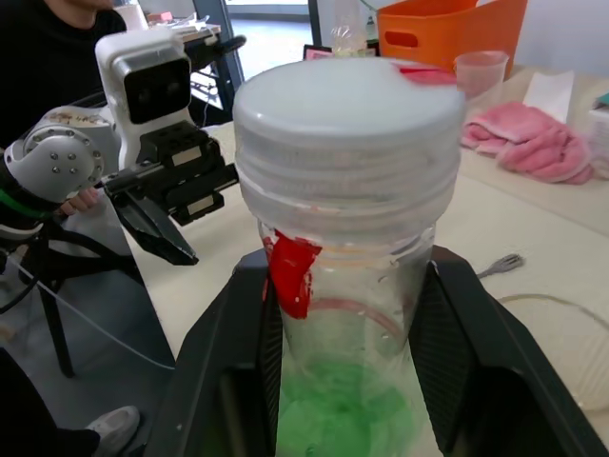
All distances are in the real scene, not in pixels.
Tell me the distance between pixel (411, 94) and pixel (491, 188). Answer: 436 millimetres
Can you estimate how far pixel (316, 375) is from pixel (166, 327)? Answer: 298 millimetres
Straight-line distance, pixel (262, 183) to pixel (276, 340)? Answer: 31 millimetres
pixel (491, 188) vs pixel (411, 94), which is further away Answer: pixel (491, 188)
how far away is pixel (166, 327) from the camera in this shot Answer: 344 millimetres
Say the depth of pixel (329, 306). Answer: 68 millimetres
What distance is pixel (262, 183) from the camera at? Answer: 60 millimetres
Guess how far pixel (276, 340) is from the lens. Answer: 71 millimetres
